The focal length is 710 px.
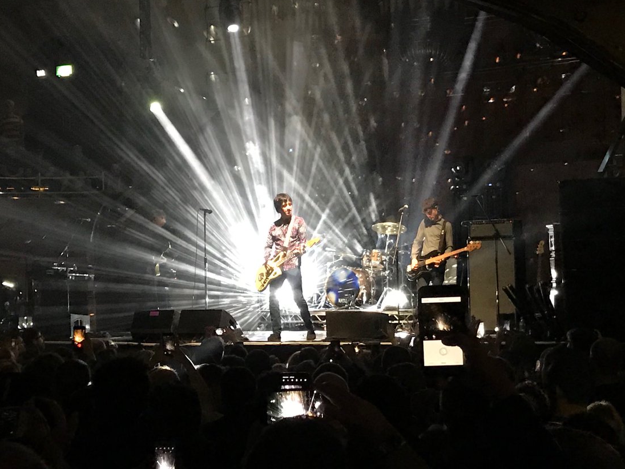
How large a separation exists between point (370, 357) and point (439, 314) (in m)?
3.58

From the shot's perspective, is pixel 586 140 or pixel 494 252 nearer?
pixel 494 252

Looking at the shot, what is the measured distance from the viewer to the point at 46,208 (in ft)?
51.0

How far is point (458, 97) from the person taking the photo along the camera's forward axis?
16260 mm

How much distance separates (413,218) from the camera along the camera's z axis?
16831mm

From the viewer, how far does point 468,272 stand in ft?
38.8

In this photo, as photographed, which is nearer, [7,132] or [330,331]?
[330,331]

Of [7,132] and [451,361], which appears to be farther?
[7,132]

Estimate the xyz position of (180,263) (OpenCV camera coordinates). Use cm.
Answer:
(-263, 58, 1407)

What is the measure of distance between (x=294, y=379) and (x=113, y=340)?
802 centimetres

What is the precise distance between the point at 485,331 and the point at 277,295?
136 inches

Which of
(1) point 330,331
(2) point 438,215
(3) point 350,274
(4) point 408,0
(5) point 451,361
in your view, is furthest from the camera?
(4) point 408,0

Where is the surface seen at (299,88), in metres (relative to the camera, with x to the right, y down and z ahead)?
(-0.31, -3.48, 16.96)

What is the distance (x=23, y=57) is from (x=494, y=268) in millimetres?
11856

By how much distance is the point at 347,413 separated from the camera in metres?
1.61

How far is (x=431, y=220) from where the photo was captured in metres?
10.6

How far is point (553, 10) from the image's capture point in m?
2.38

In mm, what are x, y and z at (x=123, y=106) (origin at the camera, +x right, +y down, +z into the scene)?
(-4437, -3002, 16590)

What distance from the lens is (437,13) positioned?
1600 centimetres

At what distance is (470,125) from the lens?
16.2m

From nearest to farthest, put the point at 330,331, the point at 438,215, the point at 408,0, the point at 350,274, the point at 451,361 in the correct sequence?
the point at 451,361 < the point at 330,331 < the point at 438,215 < the point at 350,274 < the point at 408,0

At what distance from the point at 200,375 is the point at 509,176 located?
42.2ft

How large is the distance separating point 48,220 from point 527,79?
10.9m
